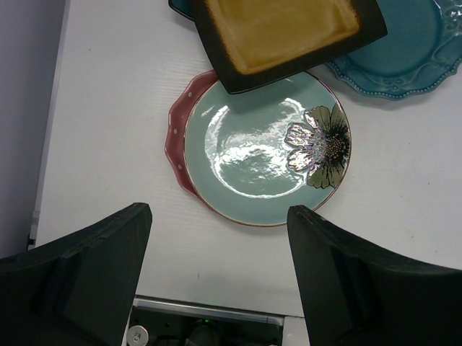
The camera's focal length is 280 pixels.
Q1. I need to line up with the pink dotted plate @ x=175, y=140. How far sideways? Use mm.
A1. left 61

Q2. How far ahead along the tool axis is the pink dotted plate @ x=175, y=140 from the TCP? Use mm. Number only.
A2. 176

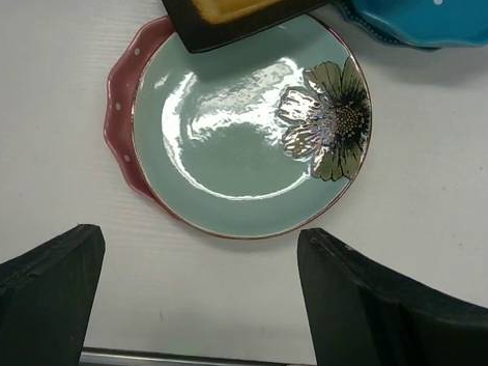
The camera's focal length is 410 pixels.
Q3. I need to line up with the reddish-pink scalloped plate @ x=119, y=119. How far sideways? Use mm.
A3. left 77

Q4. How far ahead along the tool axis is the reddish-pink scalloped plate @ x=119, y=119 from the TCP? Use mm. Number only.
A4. 183

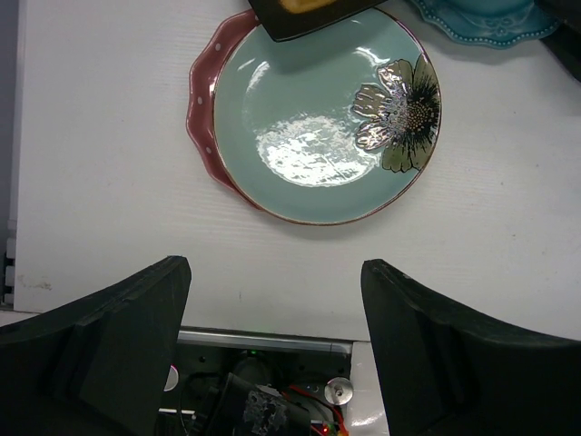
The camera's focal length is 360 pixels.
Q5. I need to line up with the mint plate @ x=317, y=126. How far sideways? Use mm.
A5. right 31

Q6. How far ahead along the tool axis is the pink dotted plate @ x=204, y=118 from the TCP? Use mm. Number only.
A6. 192

